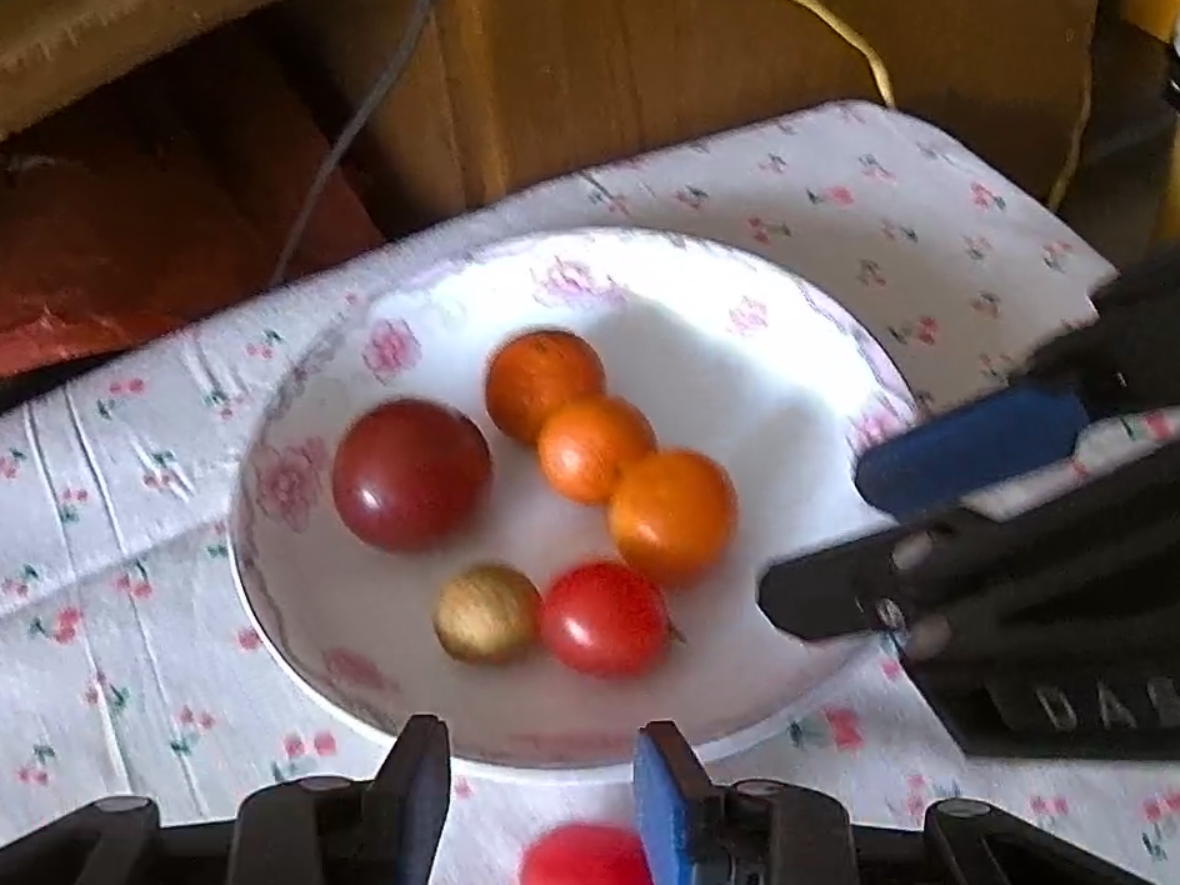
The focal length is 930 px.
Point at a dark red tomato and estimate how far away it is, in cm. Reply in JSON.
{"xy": [411, 473], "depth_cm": 23.1}
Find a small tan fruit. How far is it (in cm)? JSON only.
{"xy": [489, 610], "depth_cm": 21.6}
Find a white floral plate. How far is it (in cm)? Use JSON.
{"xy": [755, 376], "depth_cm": 27.2}
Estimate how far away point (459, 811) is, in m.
0.214
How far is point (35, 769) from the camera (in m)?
0.224
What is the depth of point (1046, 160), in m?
0.505
